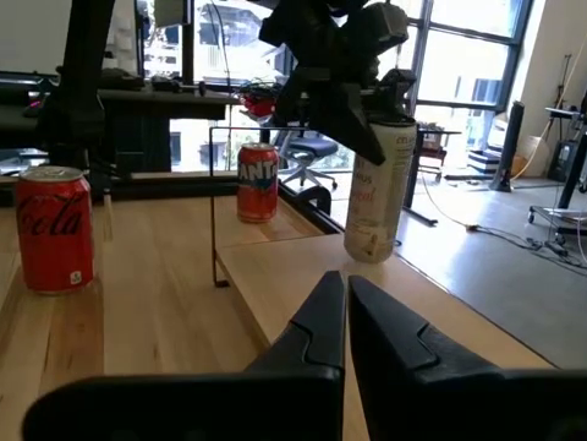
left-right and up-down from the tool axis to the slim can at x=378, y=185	50mm right / 48mm down.
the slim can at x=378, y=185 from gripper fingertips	292mm.
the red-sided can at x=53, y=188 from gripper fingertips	373mm.
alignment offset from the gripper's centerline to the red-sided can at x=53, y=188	260mm left / 45mm down.
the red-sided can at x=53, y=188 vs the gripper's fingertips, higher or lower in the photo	Higher.
